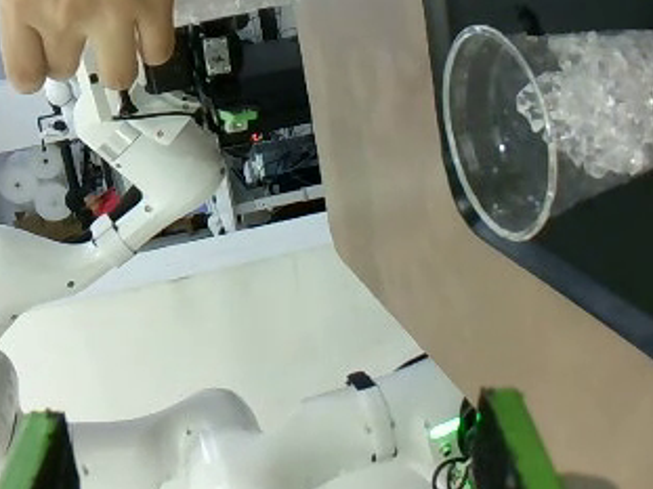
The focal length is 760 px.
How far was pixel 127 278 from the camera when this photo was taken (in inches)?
76.48

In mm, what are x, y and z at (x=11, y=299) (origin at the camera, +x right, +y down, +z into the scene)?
(-333, 62, 751)

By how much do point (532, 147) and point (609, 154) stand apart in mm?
52

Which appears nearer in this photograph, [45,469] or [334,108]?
[45,469]

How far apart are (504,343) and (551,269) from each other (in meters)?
0.136

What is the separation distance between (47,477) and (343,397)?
0.838 metres

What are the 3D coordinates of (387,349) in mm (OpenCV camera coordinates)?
(176, 299, 2128)

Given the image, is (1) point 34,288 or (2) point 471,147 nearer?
(2) point 471,147

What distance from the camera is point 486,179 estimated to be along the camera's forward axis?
348mm

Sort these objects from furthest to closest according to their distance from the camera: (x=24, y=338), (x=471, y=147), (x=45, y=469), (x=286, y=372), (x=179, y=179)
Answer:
1. (x=286, y=372)
2. (x=24, y=338)
3. (x=179, y=179)
4. (x=471, y=147)
5. (x=45, y=469)

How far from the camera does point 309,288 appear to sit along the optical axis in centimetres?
200.9

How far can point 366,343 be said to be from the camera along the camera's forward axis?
6.901ft

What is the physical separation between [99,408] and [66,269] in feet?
4.240

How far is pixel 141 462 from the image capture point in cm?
85.7

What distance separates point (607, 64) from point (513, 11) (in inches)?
6.98

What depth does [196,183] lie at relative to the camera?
77.1 cm

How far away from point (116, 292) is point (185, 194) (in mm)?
1183

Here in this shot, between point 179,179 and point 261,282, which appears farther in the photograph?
point 261,282

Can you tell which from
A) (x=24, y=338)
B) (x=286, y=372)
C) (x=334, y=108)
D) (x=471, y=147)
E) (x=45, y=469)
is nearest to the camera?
(x=45, y=469)

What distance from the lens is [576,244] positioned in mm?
464

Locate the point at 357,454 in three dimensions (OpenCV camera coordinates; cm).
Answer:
(4.3, 26.1, 91.4)

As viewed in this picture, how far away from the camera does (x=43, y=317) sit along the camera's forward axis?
6.084 ft

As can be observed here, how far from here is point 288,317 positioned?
2.016m
